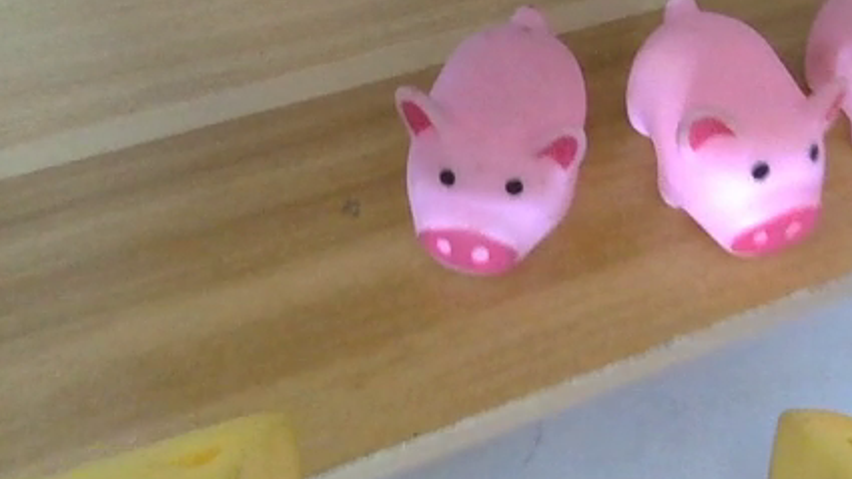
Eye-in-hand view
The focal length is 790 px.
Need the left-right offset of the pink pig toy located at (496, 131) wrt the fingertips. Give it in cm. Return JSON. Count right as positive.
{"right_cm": -0.6}
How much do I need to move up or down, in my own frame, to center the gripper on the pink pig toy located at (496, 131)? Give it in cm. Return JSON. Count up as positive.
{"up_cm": 1.9}
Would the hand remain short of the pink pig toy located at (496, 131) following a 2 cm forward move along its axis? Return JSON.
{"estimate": true}
